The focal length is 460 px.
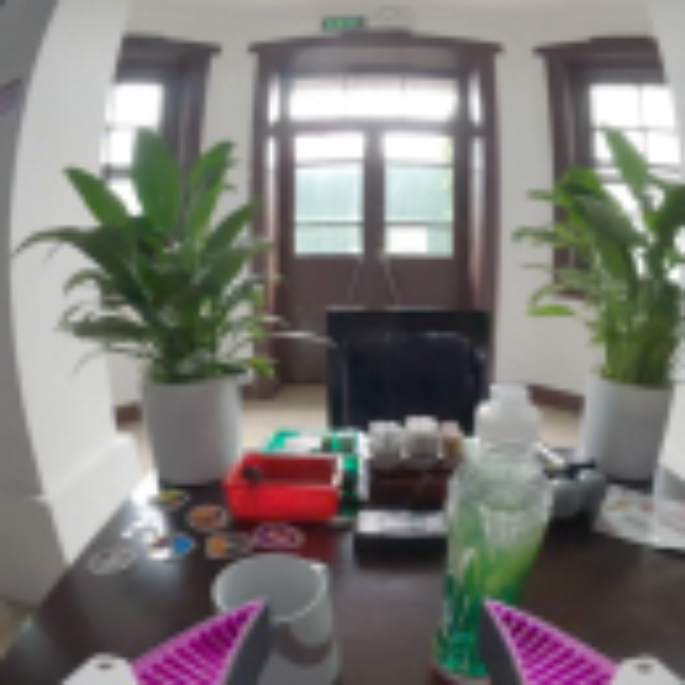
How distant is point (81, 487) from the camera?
1200 mm

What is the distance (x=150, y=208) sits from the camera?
0.589m

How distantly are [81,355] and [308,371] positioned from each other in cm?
246.1

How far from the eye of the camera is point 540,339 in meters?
3.011

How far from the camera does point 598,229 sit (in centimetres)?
58.4

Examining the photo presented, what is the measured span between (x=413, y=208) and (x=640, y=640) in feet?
10.858

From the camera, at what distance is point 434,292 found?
340.5cm

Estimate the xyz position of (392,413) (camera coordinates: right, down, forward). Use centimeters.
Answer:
(12.0, 17.0, 109.9)

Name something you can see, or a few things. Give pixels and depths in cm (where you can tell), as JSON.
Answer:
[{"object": "red box", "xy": [287, 482]}, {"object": "dark chair", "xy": [403, 366], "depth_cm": 110.4}, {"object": "grey mug", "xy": [287, 624], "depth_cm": 25.0}, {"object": "green label", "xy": [487, 566]}]

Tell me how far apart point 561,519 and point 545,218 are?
9.362 feet

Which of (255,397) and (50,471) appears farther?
(255,397)

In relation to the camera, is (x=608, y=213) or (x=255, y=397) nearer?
(x=608, y=213)

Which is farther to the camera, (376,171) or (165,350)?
(376,171)

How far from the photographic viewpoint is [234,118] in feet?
10.187

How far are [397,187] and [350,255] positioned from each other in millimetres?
635

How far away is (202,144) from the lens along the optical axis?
315.5cm

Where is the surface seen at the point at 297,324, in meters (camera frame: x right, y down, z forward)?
(-0.351, -0.151, 3.603)

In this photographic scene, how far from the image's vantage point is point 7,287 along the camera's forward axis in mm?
946
